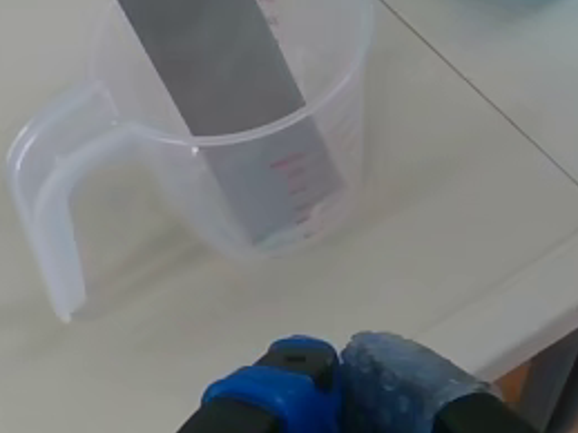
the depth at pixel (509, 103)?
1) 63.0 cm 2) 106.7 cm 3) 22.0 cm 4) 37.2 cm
4
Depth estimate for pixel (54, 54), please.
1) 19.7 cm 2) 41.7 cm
2
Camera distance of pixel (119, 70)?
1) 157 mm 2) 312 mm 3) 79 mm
2
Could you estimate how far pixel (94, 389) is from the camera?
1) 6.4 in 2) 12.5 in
2
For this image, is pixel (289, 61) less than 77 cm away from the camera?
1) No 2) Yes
2
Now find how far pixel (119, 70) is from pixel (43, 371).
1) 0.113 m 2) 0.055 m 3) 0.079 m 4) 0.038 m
1
